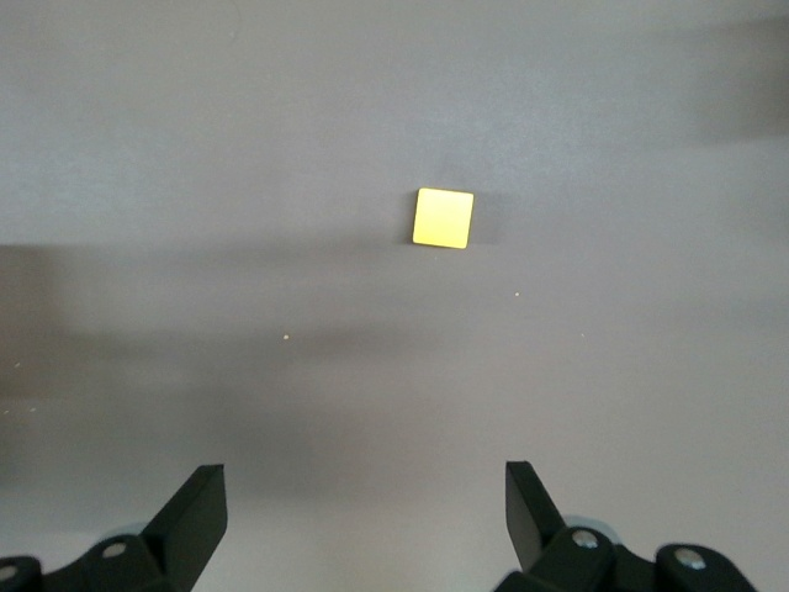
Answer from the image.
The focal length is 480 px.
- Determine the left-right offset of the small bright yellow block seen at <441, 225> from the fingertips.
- Right: 5.3 cm.
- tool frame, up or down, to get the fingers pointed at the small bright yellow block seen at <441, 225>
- Up.
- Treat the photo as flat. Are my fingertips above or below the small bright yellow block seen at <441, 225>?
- Below.
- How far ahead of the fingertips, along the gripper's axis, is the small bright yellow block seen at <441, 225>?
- 27.7 cm.
